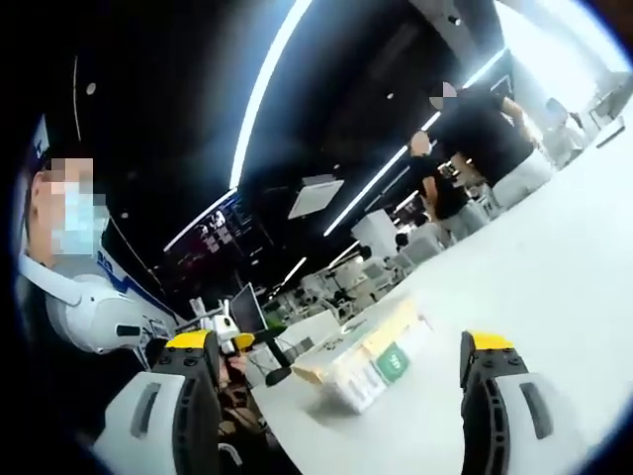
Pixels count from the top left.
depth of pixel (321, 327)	212 cm
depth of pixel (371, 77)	207 cm
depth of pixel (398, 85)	233 cm
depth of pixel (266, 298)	536 cm
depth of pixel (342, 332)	35 cm
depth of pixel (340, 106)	235 cm
